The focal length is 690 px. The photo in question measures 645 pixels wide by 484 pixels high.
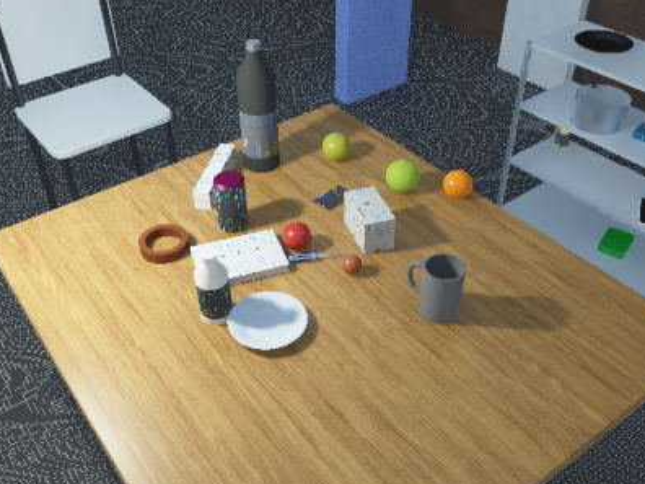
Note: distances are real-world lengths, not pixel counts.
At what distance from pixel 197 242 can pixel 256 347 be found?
1.148ft

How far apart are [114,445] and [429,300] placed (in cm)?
58.8

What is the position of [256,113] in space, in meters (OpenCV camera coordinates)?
(-0.150, -0.290, 1.565)

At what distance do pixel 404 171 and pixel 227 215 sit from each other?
0.406m

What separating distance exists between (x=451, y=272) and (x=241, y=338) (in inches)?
15.83

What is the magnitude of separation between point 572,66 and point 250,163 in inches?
56.45

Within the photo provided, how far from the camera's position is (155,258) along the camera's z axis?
4.615 ft

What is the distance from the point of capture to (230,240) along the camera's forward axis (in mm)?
1441

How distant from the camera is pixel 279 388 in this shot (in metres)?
1.168

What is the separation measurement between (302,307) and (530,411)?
0.434 meters

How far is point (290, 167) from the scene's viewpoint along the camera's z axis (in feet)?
5.534

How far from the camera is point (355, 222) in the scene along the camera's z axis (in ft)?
4.713

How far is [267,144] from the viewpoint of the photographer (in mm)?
1623

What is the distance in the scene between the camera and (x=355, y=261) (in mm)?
1361

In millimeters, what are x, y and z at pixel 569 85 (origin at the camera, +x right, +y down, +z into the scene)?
(884, -562, 2525)

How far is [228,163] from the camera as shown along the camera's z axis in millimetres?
1646

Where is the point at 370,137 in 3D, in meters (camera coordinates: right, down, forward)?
(0.122, -0.267, 1.787)

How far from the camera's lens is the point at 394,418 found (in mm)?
1121
